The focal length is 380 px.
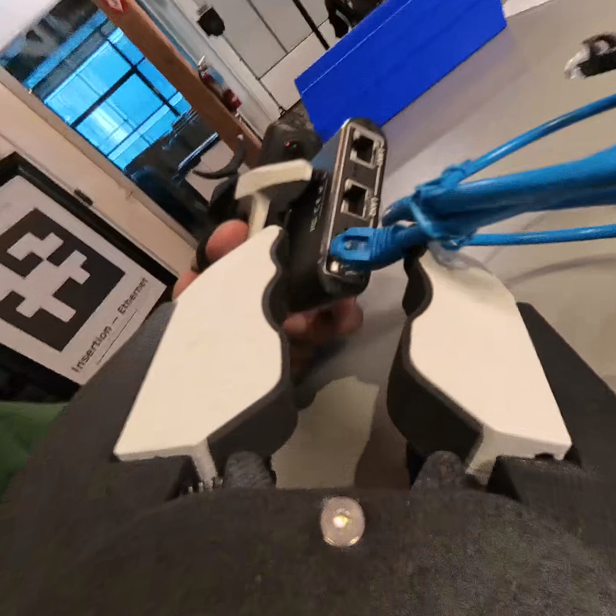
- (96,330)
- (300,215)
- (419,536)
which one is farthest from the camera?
(96,330)

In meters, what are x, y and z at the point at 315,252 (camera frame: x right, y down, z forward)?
(0.004, -0.022, 0.141)

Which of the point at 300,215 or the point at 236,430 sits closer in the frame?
the point at 236,430

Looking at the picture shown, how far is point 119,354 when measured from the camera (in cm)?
8.5

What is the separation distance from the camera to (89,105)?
454.8 centimetres

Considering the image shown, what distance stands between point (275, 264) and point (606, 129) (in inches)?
10.00

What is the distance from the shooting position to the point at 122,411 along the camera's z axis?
0.075 meters

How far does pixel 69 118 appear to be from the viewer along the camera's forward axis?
4.448 meters

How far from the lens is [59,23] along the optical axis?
3868mm

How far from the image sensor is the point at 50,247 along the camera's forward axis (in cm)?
59.3

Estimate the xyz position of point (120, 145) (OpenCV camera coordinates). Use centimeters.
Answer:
(-226.0, -204.6, 478.3)

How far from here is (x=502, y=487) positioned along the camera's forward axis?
0.061 metres

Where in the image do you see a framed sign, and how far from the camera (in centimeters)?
[31, 273], 57.2 centimeters

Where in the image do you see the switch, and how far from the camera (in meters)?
[339, 218], 0.140 meters

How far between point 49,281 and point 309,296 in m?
0.565

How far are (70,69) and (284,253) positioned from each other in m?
5.655

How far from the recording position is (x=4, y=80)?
11.217 feet

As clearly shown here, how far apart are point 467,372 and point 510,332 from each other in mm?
16

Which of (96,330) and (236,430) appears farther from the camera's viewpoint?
(96,330)
